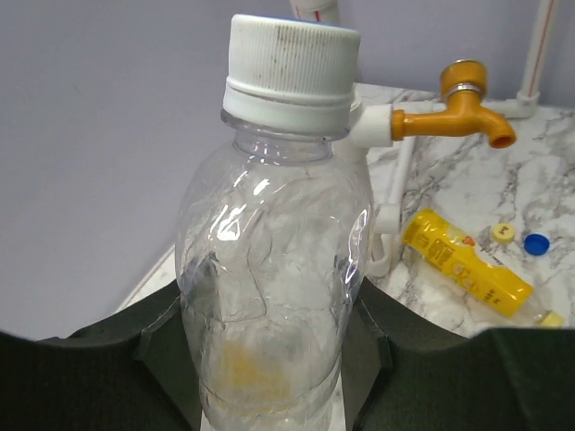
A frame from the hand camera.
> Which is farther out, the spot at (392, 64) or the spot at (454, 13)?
The spot at (392, 64)
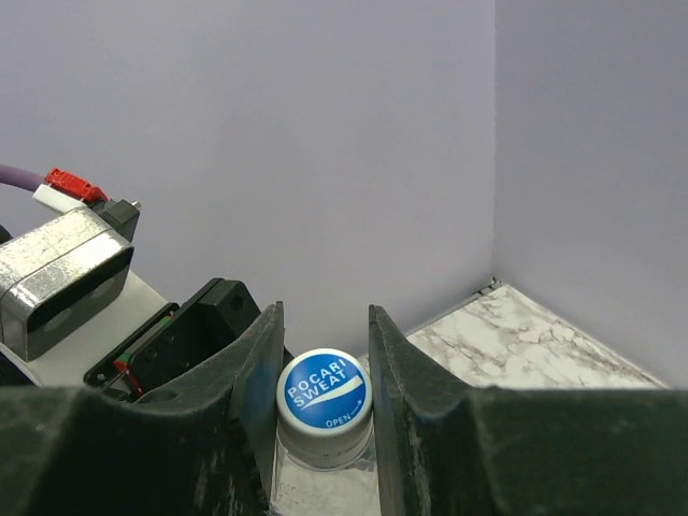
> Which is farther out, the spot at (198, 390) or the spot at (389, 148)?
The spot at (389, 148)
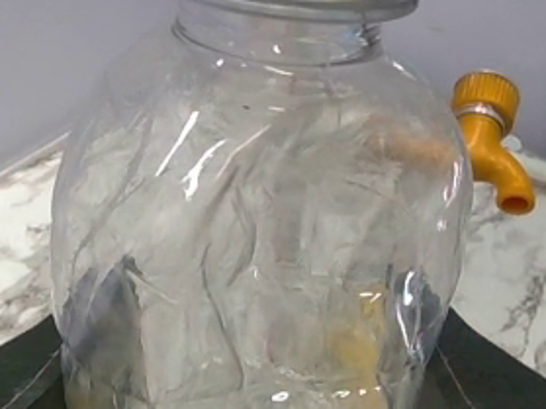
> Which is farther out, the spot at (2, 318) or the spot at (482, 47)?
The spot at (482, 47)
